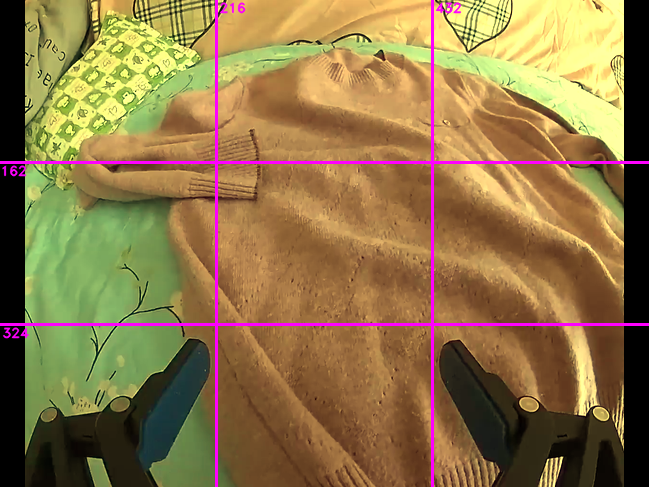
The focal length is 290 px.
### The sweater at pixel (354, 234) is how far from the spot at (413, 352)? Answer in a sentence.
The straight-line distance between the spot at (413, 352) and the sweater at pixel (354, 234) is 0.100 metres.

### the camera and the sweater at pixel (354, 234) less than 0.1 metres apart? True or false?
False

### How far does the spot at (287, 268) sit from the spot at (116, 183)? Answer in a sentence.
The estimated distance from the spot at (287, 268) to the spot at (116, 183) is 0.203 metres.

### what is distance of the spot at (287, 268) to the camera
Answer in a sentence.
The distance between the lens and the spot at (287, 268) is 0.208 metres.

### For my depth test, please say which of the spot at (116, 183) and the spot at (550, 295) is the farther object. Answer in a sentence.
Between the spot at (116, 183) and the spot at (550, 295), the more distant from the lens is the spot at (116, 183).

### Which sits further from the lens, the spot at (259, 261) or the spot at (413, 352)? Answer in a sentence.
In this photo, of the spot at (413, 352) and the spot at (259, 261), the more distant one is the spot at (259, 261).

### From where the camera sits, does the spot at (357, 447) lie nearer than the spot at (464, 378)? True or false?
False

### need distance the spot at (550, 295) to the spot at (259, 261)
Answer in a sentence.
The 3D distance between the spot at (550, 295) and the spot at (259, 261) comes to 0.221 metres.

